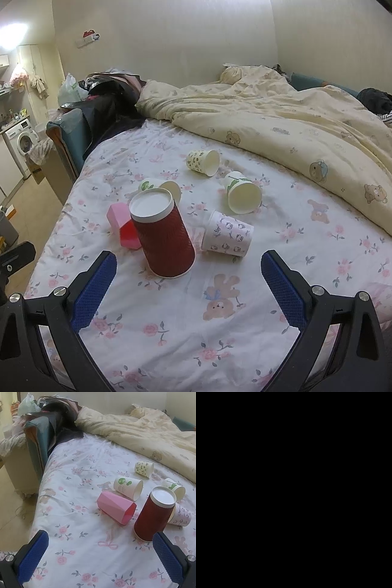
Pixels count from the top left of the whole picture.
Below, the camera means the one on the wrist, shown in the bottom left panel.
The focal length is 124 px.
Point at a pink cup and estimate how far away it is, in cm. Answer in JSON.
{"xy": [115, 507], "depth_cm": 29.9}
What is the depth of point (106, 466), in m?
0.53
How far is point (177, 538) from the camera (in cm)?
28.3
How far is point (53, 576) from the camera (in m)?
0.20
